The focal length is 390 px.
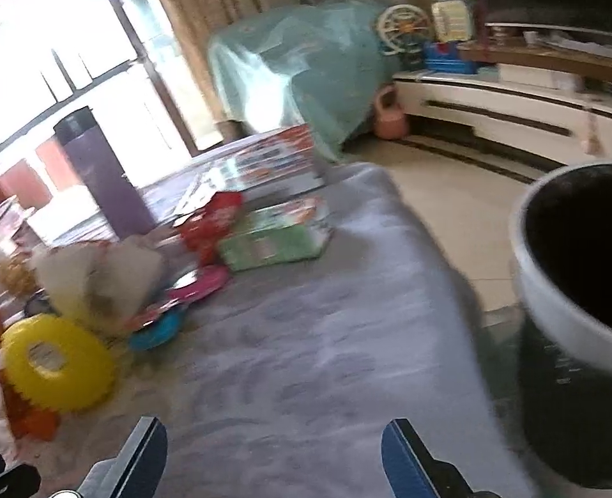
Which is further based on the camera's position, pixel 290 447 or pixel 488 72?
pixel 488 72

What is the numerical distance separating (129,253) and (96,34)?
11.857 ft

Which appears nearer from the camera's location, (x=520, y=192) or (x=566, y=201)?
(x=566, y=201)

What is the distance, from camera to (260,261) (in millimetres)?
315

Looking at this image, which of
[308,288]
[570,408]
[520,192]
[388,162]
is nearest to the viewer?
[570,408]

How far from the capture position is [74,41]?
2.740 metres

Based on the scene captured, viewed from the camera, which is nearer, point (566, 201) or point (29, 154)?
point (566, 201)

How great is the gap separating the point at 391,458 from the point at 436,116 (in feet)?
5.518

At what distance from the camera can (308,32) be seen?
5.809 ft

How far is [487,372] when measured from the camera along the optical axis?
0.629 ft

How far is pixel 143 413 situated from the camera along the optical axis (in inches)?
8.78

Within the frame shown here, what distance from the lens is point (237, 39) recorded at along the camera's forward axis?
1.972m

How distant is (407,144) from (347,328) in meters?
1.638

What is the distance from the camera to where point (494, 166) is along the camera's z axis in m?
1.324

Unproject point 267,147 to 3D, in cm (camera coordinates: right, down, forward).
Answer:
(-4.8, -13.3, 50.0)

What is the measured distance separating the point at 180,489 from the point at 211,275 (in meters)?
0.178

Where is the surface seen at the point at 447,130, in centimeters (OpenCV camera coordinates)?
(60.5, -52.6, 157.2)

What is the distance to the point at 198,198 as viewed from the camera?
17.02 inches

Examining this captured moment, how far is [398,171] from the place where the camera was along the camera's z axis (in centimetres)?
152.4

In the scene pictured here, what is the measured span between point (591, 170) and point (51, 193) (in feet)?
12.480

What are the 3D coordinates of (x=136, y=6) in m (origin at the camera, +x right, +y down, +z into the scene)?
(-1.031, -1.659, 2.065)

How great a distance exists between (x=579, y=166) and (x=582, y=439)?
20.2 centimetres

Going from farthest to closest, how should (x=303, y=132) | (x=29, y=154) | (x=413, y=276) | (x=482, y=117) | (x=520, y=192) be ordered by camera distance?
1. (x=29, y=154)
2. (x=482, y=117)
3. (x=520, y=192)
4. (x=303, y=132)
5. (x=413, y=276)
